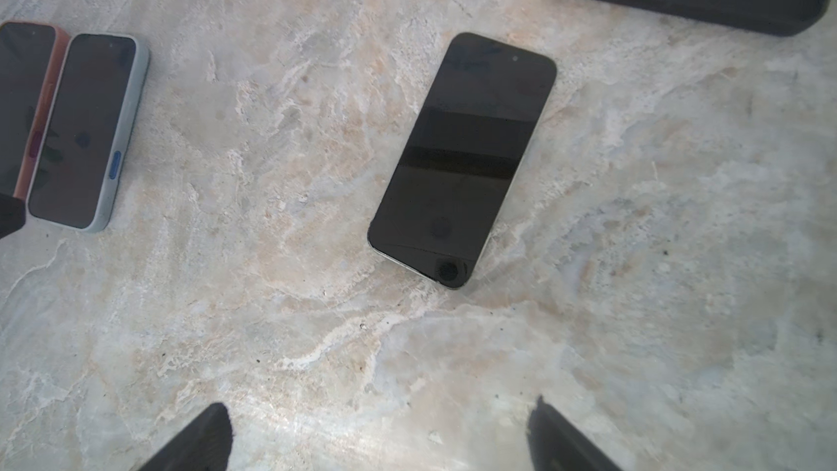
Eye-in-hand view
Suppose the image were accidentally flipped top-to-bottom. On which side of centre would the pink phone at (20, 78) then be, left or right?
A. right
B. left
B. left
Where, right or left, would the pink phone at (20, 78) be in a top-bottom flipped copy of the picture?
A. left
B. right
A. left
